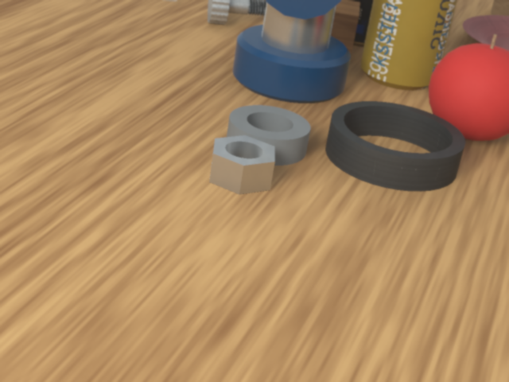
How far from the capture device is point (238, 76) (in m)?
0.727

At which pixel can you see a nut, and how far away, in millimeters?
[240,169], 562 millimeters

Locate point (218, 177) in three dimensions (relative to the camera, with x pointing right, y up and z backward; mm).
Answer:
(-22, 9, -573)

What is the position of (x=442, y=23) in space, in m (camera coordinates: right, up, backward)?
(0.152, 0.136, -0.748)

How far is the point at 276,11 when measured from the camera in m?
0.704

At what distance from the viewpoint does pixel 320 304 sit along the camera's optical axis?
477 mm

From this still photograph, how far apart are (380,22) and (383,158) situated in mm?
197

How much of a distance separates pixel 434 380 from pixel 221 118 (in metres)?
0.293

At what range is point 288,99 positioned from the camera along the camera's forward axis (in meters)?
0.709

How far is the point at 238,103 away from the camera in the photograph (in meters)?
0.699

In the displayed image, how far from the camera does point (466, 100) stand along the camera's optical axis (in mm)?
660

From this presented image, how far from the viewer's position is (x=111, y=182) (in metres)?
0.560

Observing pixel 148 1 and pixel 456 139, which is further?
pixel 148 1

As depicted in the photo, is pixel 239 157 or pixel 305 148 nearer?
pixel 239 157

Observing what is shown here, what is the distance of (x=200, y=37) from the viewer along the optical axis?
81.9 cm

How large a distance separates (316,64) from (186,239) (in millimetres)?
238

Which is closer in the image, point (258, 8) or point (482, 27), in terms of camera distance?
point (258, 8)

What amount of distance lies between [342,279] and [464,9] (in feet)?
2.017
